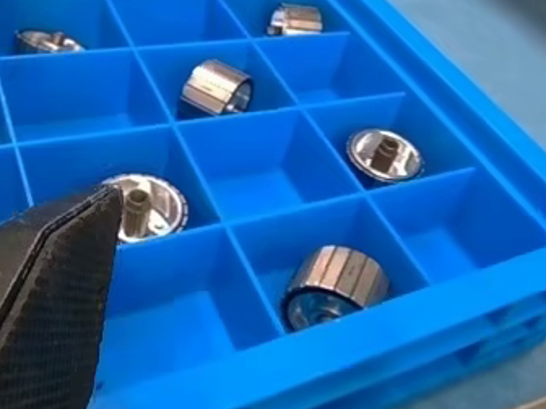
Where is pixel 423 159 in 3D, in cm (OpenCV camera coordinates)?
(6.3, -1.9, 27.0)

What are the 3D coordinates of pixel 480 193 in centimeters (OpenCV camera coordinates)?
(8.0, -0.4, 24.7)

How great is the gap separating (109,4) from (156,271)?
14.3 cm

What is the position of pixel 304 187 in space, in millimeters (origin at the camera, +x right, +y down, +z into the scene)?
(12, -7, 258)

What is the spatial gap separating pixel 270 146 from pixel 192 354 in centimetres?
9.2

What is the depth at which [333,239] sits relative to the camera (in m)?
0.229

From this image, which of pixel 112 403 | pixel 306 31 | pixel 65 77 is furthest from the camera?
pixel 306 31

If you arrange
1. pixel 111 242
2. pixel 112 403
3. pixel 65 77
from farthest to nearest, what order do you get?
pixel 65 77
pixel 112 403
pixel 111 242

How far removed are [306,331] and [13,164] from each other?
0.372 feet

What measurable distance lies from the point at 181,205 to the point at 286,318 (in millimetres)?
51

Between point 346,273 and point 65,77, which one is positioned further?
point 65,77

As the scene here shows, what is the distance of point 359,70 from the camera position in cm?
30.3

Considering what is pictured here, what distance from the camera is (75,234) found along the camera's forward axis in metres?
0.081

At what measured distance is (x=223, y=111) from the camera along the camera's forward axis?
0.254 metres

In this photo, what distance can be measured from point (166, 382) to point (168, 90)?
6.11 inches

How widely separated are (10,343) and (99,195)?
3.3 cm

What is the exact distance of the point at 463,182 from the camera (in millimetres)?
250

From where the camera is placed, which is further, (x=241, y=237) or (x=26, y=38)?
(x=26, y=38)

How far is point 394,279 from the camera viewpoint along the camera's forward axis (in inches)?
8.34

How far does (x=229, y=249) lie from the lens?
20.0 cm

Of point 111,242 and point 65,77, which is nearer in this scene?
point 111,242

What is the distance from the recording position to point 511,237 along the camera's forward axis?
23.5 centimetres

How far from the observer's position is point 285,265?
0.226 meters
